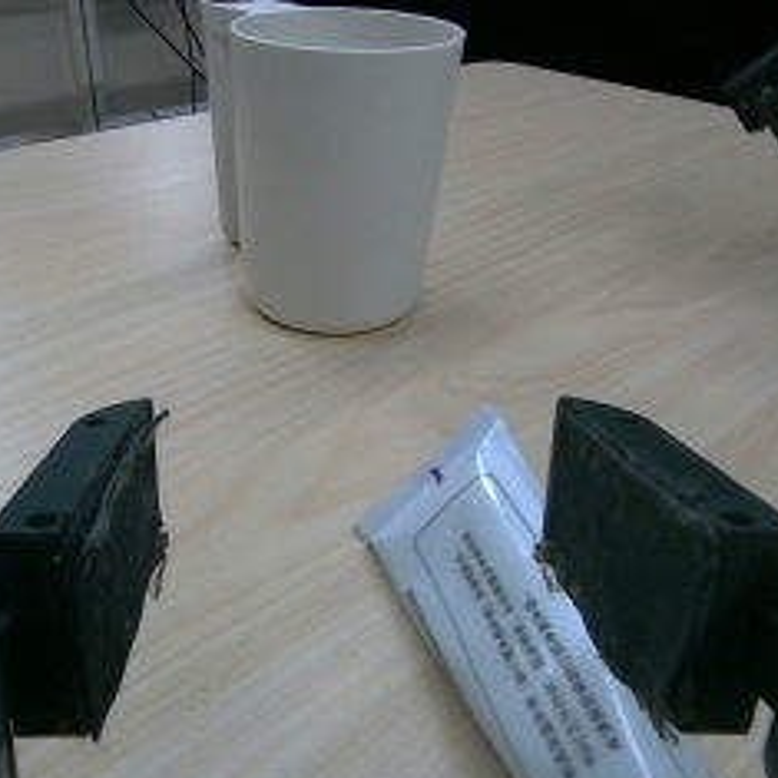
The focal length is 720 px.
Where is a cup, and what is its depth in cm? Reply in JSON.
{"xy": [342, 74], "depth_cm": 19.9}
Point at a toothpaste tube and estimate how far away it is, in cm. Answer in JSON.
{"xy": [451, 534], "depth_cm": 15.2}
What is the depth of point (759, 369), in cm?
24.3
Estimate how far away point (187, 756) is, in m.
0.132
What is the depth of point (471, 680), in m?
0.131
